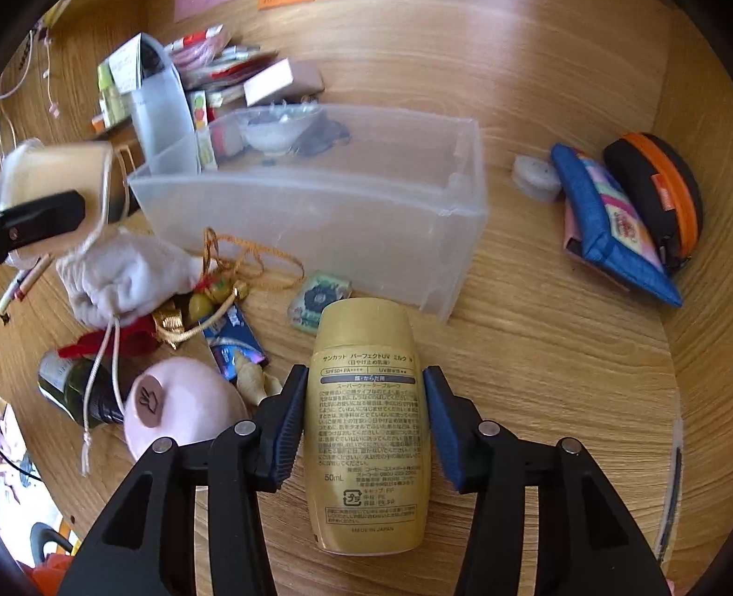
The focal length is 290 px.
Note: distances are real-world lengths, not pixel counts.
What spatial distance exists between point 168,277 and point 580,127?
1.394 ft

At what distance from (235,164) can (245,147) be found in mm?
24

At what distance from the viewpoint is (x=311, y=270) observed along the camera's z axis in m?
0.175

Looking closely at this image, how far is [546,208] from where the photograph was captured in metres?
0.258

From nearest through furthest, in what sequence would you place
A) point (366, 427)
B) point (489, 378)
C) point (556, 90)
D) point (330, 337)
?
point (366, 427) < point (330, 337) < point (489, 378) < point (556, 90)

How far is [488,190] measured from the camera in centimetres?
27.0

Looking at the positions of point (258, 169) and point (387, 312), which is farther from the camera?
point (258, 169)

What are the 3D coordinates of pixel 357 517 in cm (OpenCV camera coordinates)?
(-0.3, 6.5, 6.7)

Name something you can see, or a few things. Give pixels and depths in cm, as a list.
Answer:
- desk (555, 366): 14.4 cm
- gold sunscreen bottle (366, 426): 8.3 cm

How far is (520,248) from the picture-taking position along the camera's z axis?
21.2 cm

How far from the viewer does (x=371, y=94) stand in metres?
0.294

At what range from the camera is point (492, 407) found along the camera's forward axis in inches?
5.17

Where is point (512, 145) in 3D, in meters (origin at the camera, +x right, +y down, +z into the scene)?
(0.179, -0.187, 0.283)

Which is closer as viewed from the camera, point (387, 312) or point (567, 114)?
point (387, 312)

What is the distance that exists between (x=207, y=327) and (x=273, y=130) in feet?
0.753

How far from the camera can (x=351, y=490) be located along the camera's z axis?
7.2 centimetres

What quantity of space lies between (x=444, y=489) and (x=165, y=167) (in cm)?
30.0

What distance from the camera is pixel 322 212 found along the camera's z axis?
133mm
